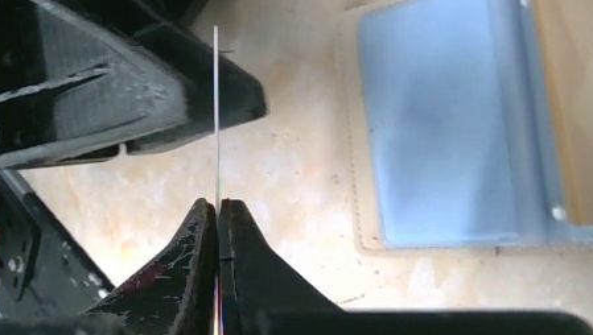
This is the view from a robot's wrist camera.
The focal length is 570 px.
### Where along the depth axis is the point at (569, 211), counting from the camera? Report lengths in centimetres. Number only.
19.2

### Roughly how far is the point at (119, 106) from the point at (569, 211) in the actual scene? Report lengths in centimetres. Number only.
14.7

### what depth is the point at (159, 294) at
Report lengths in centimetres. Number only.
8.4

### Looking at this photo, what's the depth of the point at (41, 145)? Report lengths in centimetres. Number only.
18.8

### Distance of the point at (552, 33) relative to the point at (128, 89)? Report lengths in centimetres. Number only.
13.8

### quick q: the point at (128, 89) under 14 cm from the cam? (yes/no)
no

